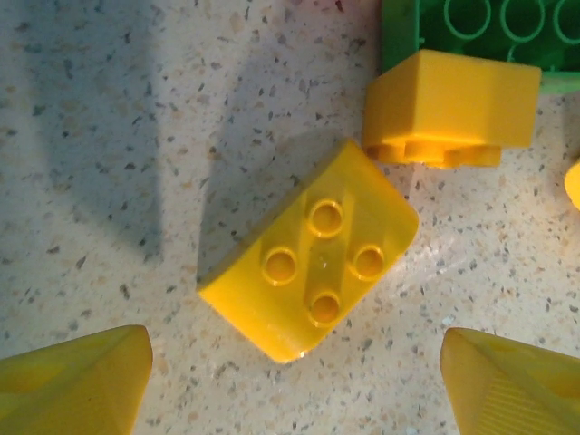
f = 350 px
Input: How far is the four-stud yellow brick from the end of the gripper fingers? In cm, please. A rough figure will do.
Output: 2 cm
